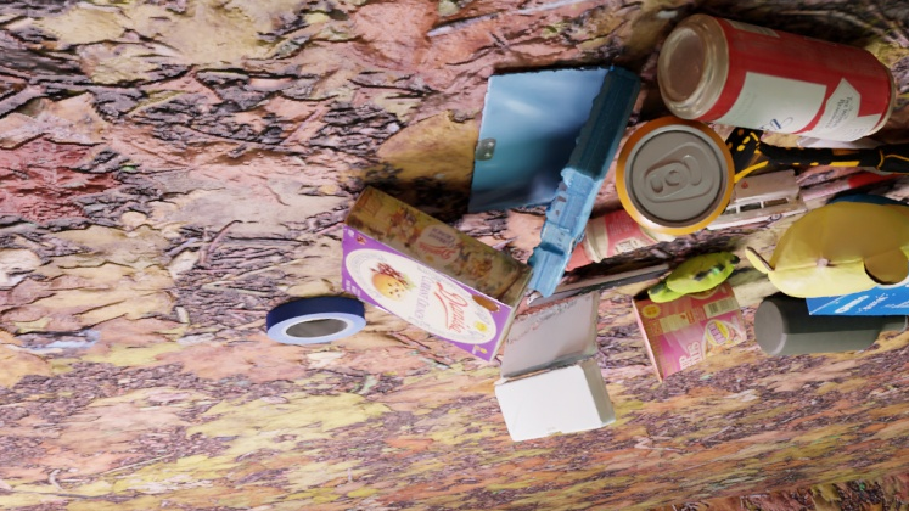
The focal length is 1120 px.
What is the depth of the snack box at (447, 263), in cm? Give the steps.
Edge pixels: (342, 230), (513, 317)
Real span ≈ 15.6 cm
Span in pixels = √((513 - 342)² + (317 - 230)²) = 192 px
Depth = focal length · real span / span in pixels = 1120 · 15.6 / 192 = 91.0 cm
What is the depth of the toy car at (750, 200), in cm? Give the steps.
Edge pixels: (707, 224), (805, 207)
Real span ≈ 8.7 cm
Span in pixels = √((805 - 707)² + (224 - 207)²) = 99 px
Depth = focal length · real span / span in pixels = 1120 · 8.7 / 99 = 98.4 cm
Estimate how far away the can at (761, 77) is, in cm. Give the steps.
Edge pixels: (658, 59), (893, 103)
Real span ≈ 16.0 cm
Span in pixels = √((893 - 658)² + (103 - 59)²) = 239 px
Depth = focal length · real span / span in pixels = 1120 · 16.0 / 239 = 75.0 cm
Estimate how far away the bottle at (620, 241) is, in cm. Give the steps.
Edge pixels: (566, 269), (673, 237)
Real span ≈ 9.9 cm
Span in pixels = √((673 - 566)² + (269 - 237)²) = 112 px
Depth = focal length · real span / span in pixels = 1120 · 9.9 / 112 = 99.0 cm
